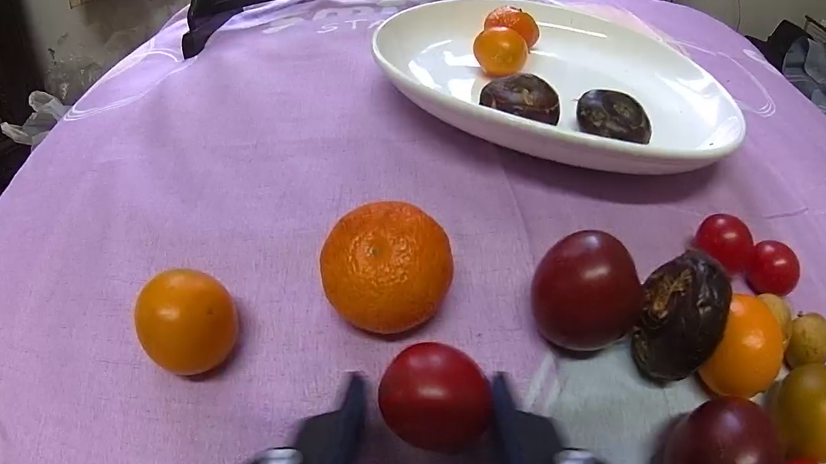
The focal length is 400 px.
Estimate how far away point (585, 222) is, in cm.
16.8
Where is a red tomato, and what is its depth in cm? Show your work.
Position in the image: (435, 396)
Edge pixels: (394, 357), (476, 440)
Span in the image = sqrt((476 - 394)^2 + (440 - 357)^2) = 117 px
Real span: about 3.2 cm
Depth = focal length * real span / span in the image = 400 * 3.2 / 117 = 10.9 cm
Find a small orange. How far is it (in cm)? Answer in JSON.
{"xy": [185, 322], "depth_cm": 10.9}
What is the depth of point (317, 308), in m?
0.14
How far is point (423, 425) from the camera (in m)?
0.10
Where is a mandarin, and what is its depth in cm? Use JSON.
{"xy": [385, 267], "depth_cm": 12.0}
